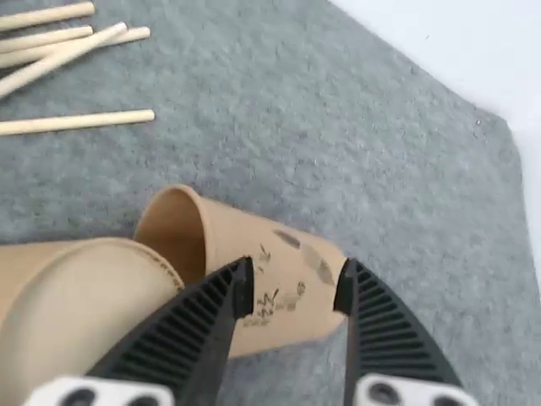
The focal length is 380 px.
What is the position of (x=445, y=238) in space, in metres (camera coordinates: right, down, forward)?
(0.142, 0.030, 0.307)

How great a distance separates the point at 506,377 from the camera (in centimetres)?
30.4

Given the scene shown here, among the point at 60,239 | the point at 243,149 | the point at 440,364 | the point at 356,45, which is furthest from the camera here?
the point at 356,45

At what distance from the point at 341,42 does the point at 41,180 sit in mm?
237

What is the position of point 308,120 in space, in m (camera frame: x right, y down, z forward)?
(0.029, -0.055, 0.259)

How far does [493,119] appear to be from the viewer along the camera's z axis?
40.9cm

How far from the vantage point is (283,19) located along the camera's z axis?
0.275 m

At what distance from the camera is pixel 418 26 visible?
0.369 meters

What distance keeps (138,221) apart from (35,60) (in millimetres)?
90

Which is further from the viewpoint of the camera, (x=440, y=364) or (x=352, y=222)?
(x=352, y=222)

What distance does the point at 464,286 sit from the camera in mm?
305

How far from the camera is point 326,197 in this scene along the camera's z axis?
24.9 cm

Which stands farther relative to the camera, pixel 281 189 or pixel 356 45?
pixel 356 45

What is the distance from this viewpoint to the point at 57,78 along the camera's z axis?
179mm

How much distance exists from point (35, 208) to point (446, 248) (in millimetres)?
281

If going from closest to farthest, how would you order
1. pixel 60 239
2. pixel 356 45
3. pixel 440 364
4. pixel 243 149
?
1. pixel 440 364
2. pixel 60 239
3. pixel 243 149
4. pixel 356 45

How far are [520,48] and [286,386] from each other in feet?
1.273

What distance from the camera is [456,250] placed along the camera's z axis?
311mm

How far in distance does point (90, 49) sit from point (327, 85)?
158 mm

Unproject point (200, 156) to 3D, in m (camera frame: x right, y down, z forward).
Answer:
(-0.035, -0.025, 0.209)

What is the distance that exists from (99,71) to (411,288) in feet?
0.774

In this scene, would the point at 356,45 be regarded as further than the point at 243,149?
Yes

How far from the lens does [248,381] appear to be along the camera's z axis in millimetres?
191
